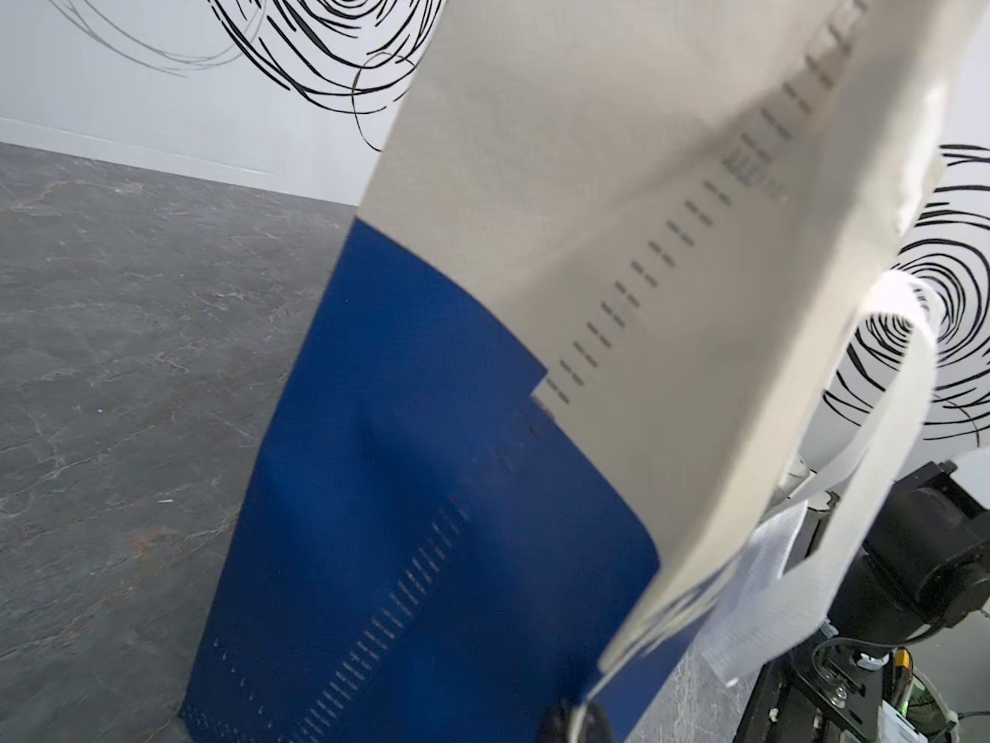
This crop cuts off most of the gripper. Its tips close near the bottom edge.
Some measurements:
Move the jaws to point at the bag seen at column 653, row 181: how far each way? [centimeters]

right: 1.3, up: 8.6

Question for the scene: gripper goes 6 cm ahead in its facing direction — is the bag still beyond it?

no

